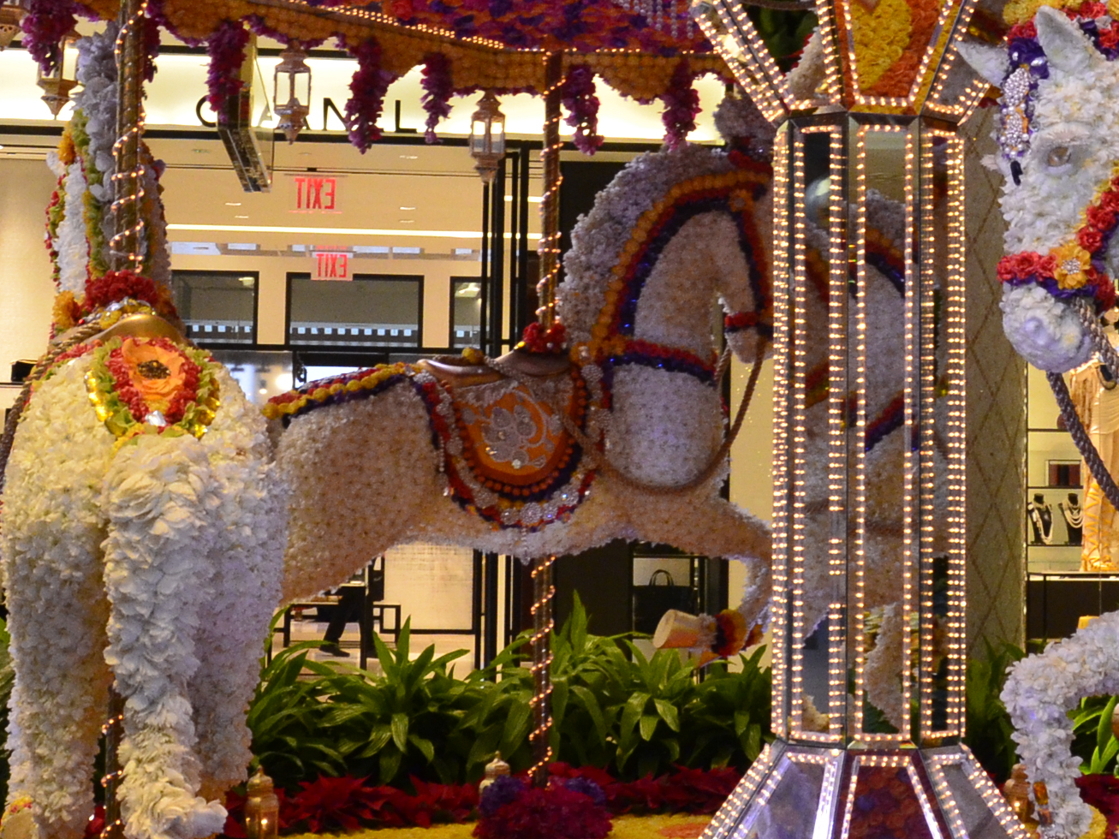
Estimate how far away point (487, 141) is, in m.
9.086
